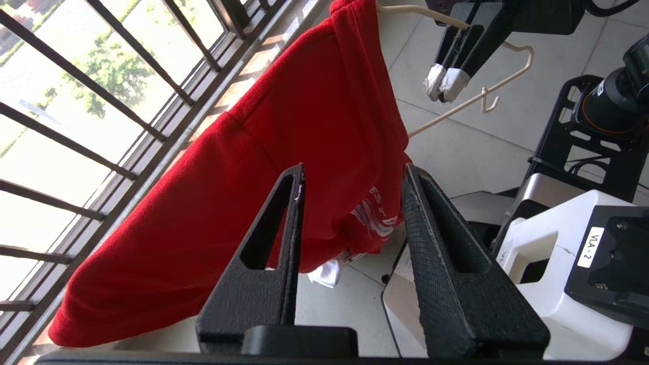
> Please determine whether the shirt at [284, 127] is closer to the camera than the point at [22, 196].
Yes
> What's the depth to the point at [255, 61] (centimeters)? Digits only.
100.8
> Pick the nearer of the point at [120, 192] and the point at [615, 162].
point at [615, 162]
> Can you tell if the point at [130, 129] is more than 200 cm away from the camera?
No
> Camera-to-point at [123, 315] range (centimeters)? Digits only.
19.3
> I need the actual distance from the shirt at [284, 127] to the point at [130, 129], not the on-screen one. Answer in centimeters. Digits only.
82.8
> How far does the point at [79, 21] lie from the point of view of this shot (centimeters)? Digits only.
64.0
> how far is the point at [22, 196] from the point at [79, 21] in real life
Answer in centimeters. Digits only.
37.4
